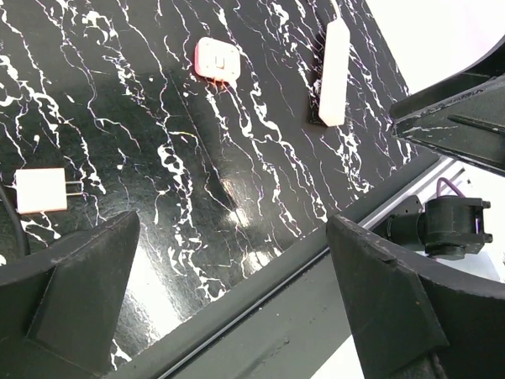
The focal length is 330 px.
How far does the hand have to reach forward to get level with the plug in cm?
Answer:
11.5 cm.
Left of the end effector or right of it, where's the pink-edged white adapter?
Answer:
Left.
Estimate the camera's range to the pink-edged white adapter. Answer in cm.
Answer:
46.5 cm.
